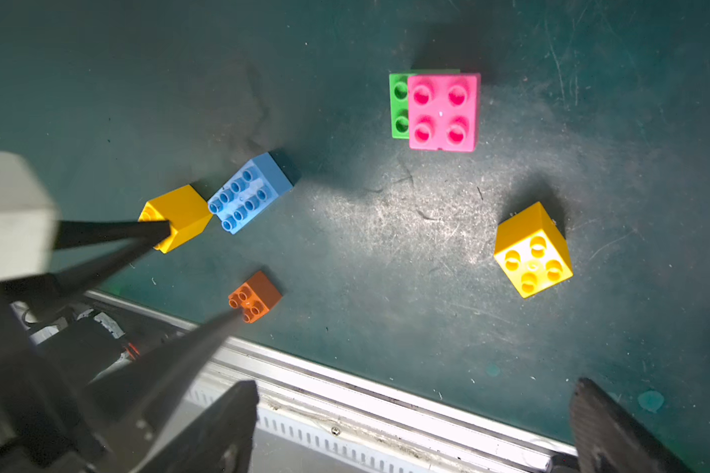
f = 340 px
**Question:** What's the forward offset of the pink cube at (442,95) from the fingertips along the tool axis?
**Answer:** approximately 3.9 in

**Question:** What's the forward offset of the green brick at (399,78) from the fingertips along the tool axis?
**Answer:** approximately 4.9 in

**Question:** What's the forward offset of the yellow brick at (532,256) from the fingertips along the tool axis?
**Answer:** approximately 3.7 in

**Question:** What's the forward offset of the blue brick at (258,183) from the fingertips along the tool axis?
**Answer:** approximately 6.7 in

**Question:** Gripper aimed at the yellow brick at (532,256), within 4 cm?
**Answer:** no

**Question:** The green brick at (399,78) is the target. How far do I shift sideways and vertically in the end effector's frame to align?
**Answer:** left: 0.2 in; up: 2.6 in

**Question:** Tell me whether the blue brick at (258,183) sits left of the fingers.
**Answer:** yes

